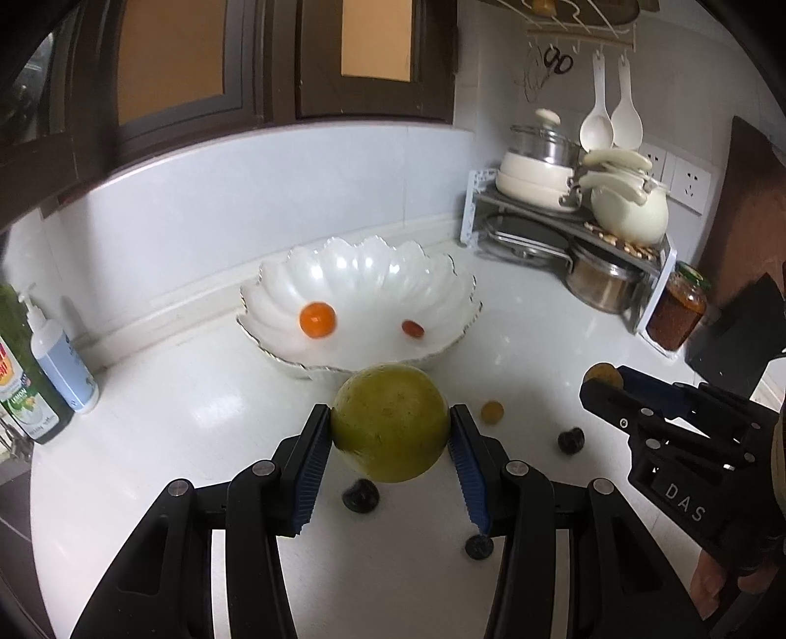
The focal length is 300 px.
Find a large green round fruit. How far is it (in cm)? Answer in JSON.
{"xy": [391, 423], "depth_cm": 9.6}
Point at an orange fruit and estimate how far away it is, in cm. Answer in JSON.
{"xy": [318, 319], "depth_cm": 34.9}
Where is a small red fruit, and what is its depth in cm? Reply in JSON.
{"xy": [413, 329], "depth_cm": 36.6}
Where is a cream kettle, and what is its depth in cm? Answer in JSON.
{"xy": [631, 211], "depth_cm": 33.6}
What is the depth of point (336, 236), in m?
0.488
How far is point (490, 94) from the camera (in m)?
0.474
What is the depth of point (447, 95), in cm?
49.8
